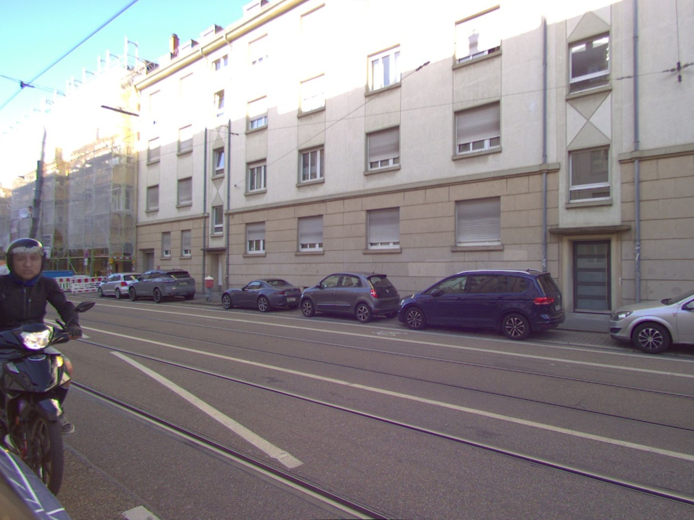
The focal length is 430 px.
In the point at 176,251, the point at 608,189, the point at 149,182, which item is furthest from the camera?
the point at 149,182

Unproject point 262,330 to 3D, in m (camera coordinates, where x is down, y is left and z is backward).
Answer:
(1.74, 2.13, -11.05)

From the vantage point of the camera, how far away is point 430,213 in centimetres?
1616

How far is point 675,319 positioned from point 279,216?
17028 millimetres

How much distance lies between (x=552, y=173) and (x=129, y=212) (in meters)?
29.2

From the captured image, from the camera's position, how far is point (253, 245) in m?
24.0

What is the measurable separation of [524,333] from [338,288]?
6.07 m

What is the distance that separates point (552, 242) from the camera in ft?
43.6

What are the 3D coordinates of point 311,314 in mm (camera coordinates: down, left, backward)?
(1824, 1212, -14828)

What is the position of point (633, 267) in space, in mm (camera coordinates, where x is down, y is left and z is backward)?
(212, -8087, -11893)

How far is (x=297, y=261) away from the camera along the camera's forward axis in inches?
818

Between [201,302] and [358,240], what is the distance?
29.0ft

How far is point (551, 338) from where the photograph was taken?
33.5 feet

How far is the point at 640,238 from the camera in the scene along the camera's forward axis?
38.5ft

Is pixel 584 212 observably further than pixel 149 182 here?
No

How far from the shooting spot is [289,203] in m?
21.1

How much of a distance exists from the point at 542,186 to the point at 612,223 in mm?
2302

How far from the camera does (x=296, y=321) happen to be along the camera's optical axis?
14.1m

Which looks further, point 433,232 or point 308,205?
point 308,205

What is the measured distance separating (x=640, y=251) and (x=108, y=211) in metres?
31.2

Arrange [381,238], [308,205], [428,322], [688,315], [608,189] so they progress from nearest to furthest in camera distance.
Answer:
[688,315] < [428,322] < [608,189] < [381,238] < [308,205]

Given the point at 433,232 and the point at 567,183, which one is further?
the point at 433,232

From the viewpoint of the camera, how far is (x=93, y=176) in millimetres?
32491
